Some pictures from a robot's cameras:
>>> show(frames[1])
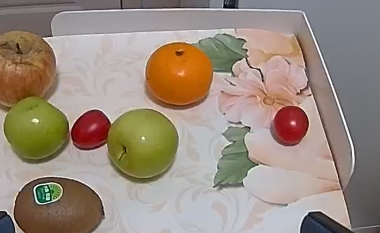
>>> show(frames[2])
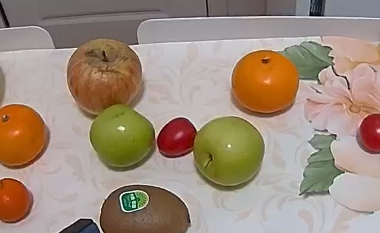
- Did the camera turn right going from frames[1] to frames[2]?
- No.
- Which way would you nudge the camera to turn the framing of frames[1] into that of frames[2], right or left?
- Left.
